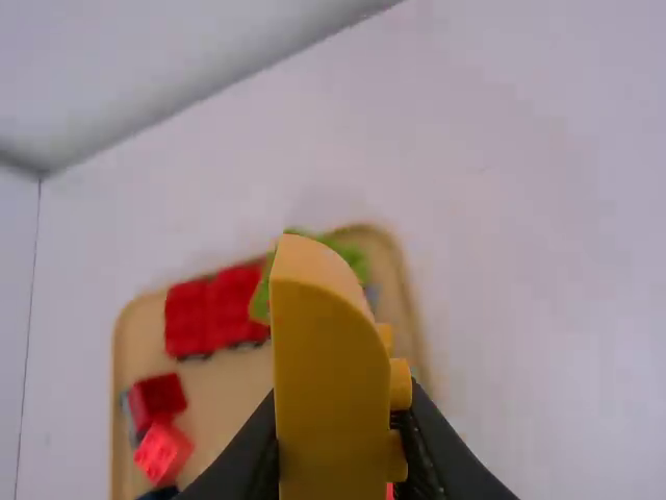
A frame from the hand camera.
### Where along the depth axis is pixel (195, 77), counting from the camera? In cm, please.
approx. 41.7 centimeters

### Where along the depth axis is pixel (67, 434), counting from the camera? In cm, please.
approx. 36.9 centimeters

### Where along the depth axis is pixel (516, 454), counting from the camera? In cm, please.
approx. 23.2 centimeters

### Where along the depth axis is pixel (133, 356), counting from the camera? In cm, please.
approx. 35.4 centimeters

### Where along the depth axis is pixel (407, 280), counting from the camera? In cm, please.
approx. 27.8 centimeters

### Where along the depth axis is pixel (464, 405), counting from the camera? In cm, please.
approx. 24.9 centimeters

